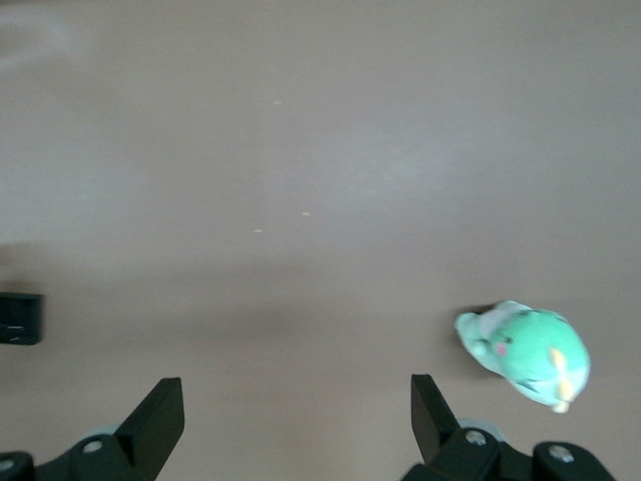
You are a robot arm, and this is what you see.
> Determine the length of the plush toy at <526, 357>. Use a full sentence.
The object referred to as the plush toy at <526, 357> is roughly 15.7 cm long.
> Set the gripper width for the plush toy at <526, 357>: how wide is it? Tell me briefly.
Measured across, the plush toy at <526, 357> comes to 10.0 cm.
> Work out how far the plush toy at <526, 357> is from the camera's viewpoint. Use a full sentence.
The camera depth at the plush toy at <526, 357> is 44.7 cm.
